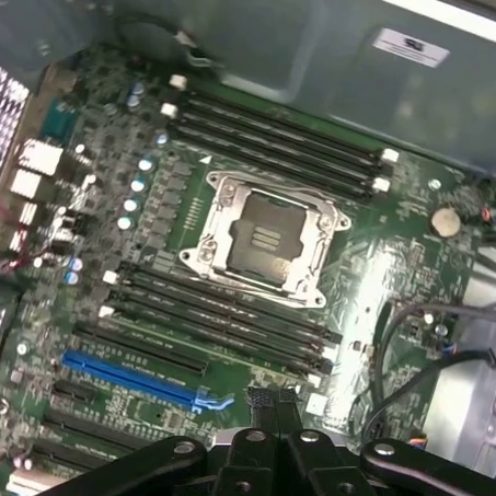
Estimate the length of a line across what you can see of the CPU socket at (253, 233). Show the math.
Real span ≈ 8.4 cm
Endpoints: (207, 219), (325, 256)
Span in pixels = √((325 − 207)² + (256 − 219)²) = 124 px
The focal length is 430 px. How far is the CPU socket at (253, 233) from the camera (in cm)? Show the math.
Depth = focal length × real span ÷ span in pixels = 430 × 8.4 ÷ 124 = 29.1 cm
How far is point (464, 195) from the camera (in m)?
0.305
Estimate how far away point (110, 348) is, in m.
0.291
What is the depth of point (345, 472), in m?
0.087
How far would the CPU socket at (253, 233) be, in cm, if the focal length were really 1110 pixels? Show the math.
Depth = focal length × real span ÷ span in pixels = 1110 × 8.4 ÷ 124 = 75.2 cm
